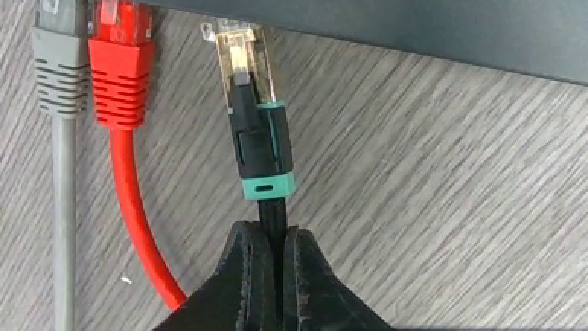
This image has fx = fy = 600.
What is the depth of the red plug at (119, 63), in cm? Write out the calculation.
Physical span ≈ 1.5 cm
Edges: (90, 63), (153, 63)
Span in the image = 153 - 90 = 63 px
Depth = focal length · physical span / span in the image = 600 · 1.5 / 63 = 14.3 cm
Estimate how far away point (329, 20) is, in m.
0.119
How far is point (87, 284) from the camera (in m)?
0.185
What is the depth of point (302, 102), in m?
0.151
